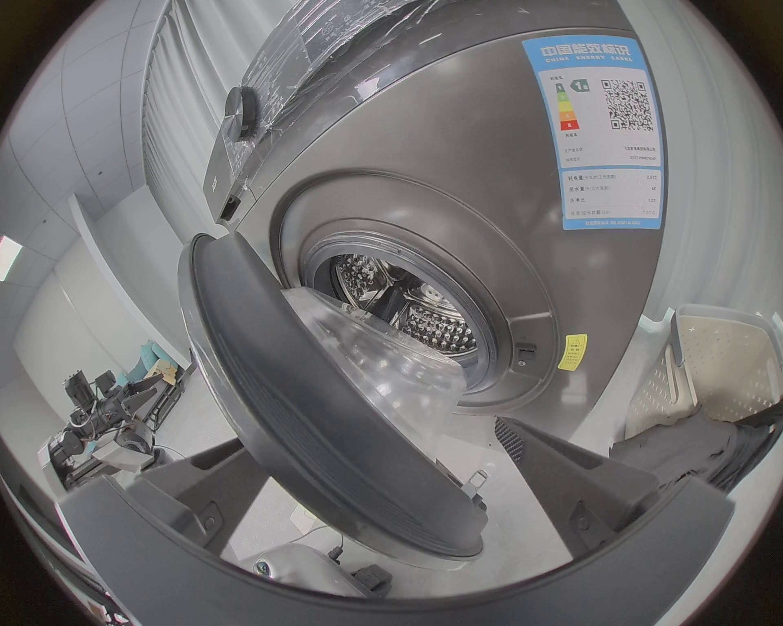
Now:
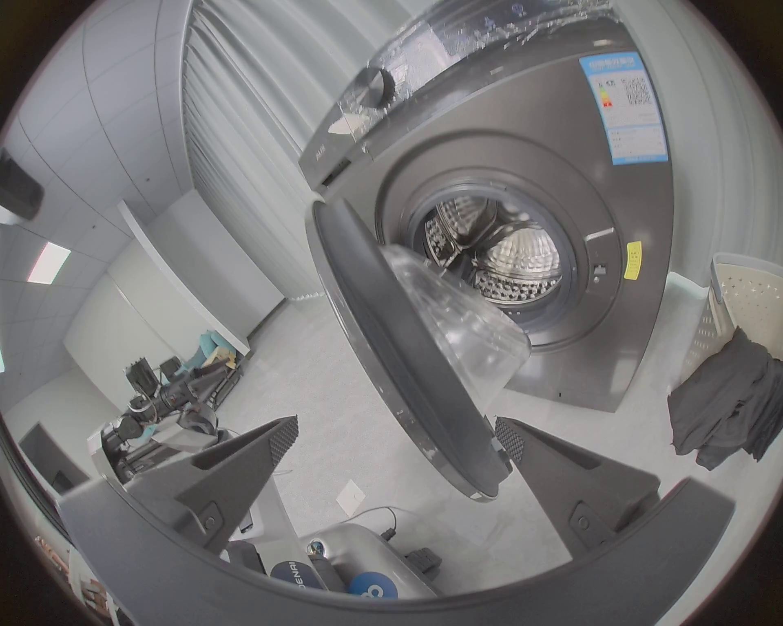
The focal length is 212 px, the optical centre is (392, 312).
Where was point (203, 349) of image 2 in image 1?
[144, 362]
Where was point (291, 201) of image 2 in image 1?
hidden
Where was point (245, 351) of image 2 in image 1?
[186, 365]
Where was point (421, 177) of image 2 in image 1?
[310, 226]
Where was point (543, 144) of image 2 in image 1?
[455, 196]
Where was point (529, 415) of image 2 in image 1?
[461, 459]
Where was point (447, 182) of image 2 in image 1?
[338, 235]
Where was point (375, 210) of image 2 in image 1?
[274, 253]
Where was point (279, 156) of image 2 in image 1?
hidden
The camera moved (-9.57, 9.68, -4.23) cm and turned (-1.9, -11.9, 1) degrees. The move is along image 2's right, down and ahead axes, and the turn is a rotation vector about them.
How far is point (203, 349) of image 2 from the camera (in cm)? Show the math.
Match in image 1: (144, 362)
Lens distortion: too large to triangulate
Estimated depth ≈ 219.7 cm
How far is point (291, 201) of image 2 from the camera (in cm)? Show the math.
Match in image 1: hidden, so can't triangulate
Estimated depth ≈ 143.3 cm
